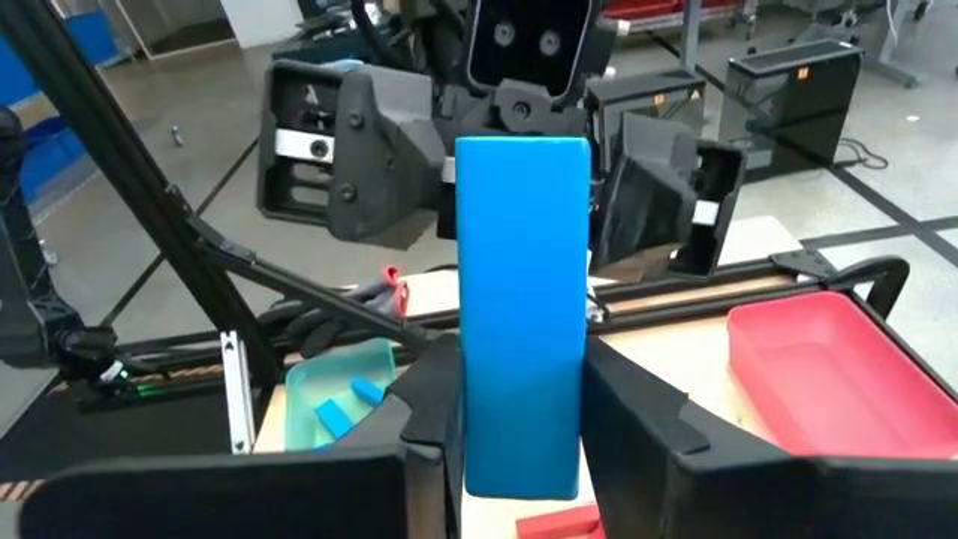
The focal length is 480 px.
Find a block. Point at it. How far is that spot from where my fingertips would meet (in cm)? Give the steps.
Where the fingertips would meet: at (528, 355), depth ≈ 10.9 cm
Block: at (521, 306), depth ≈ 9.1 cm
Forward = object depth − fingertip depth = 9.1 − 10.9 = -1.8 cm
Right of the fingertips ≈ -0.3 cm
Down from the fingertips ≈ -1.2 cm
Total distance = √(forward² + right² + down²) = √((-1.8)² + (-0.3)² + (-1.2)²) = 2.2 cm
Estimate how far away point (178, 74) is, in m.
5.155
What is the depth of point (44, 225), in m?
3.389
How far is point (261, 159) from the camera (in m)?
0.169
